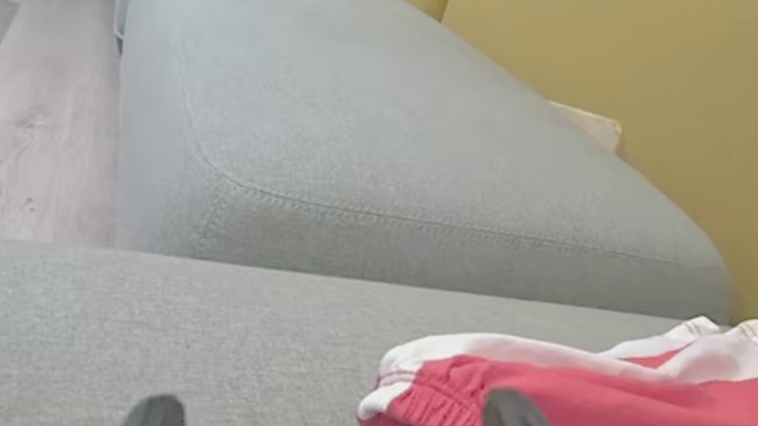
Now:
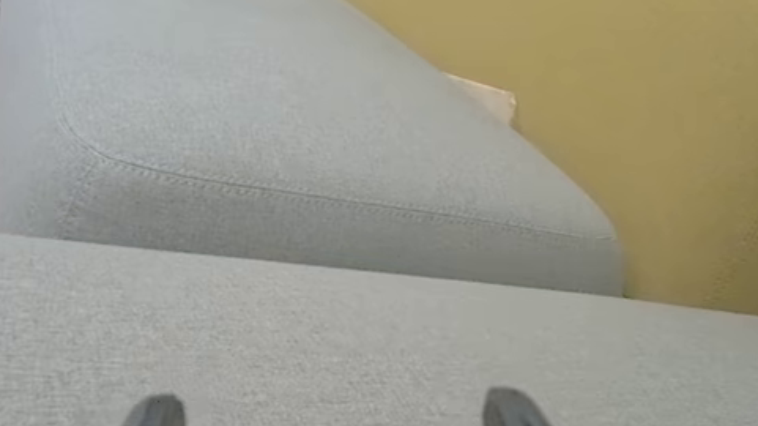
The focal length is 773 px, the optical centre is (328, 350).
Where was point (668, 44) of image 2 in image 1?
out of view
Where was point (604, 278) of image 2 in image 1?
[710, 307]
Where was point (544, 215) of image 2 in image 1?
[650, 243]
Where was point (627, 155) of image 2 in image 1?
[736, 184]
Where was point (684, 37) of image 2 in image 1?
out of view
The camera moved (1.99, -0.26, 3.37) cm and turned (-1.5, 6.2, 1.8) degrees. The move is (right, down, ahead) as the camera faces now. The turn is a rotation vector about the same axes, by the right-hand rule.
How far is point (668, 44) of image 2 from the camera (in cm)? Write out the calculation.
In image 1: out of view, so can't triangulate
Estimated depth ≈ 78.5 cm
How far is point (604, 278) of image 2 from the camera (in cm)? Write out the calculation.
In image 1: (710, 307)
Lens distortion: small
With the camera's turn undone = (710, 307) rotated by (1.5, -6.2, -1.8) degrees = (610, 279)
Disparity in x = 610 − 604 = 6 px, too small to triangulate
Estimated depth ≈ 75.5 cm
